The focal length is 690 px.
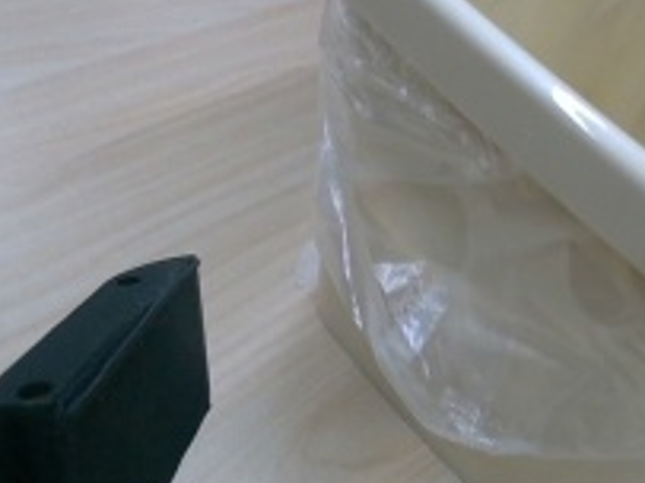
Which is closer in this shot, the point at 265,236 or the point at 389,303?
the point at 389,303

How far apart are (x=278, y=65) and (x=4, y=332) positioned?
0.19 metres

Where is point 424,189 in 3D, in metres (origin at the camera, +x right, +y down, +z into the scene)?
(0.025, -0.013, 0.166)

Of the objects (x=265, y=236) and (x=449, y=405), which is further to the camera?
(x=265, y=236)

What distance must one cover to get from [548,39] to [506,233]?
142mm

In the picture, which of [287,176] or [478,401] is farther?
[287,176]

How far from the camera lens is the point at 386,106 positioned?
16.5 centimetres

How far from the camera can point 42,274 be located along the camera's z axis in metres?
0.27

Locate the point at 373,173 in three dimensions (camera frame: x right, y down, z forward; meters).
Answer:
(0.013, -0.017, 0.177)

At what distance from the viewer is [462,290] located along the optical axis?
0.550 feet

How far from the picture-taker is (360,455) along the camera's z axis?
0.768 feet

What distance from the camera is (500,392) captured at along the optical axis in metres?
0.16

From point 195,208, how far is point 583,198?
7.84 inches

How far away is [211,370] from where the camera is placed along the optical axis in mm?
250

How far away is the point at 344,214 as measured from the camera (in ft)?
0.61

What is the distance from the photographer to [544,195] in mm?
140

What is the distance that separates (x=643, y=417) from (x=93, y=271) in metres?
0.20

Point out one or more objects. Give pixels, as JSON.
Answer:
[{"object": "clear plastic bag", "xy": [455, 297]}]
